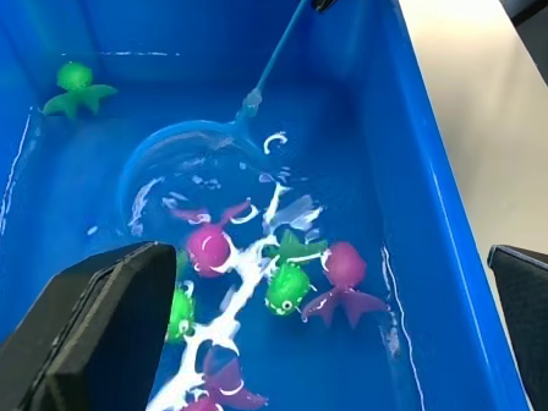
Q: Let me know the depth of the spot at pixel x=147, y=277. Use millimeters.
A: 83 mm
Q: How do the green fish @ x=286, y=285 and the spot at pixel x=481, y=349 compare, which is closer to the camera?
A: the spot at pixel x=481, y=349
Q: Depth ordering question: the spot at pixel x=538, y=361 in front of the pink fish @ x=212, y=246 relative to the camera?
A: yes
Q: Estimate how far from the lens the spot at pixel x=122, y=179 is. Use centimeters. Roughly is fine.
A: 23 cm
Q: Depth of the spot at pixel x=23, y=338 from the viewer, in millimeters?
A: 62 mm
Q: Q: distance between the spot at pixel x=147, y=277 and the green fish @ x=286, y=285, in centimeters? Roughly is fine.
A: 11 cm
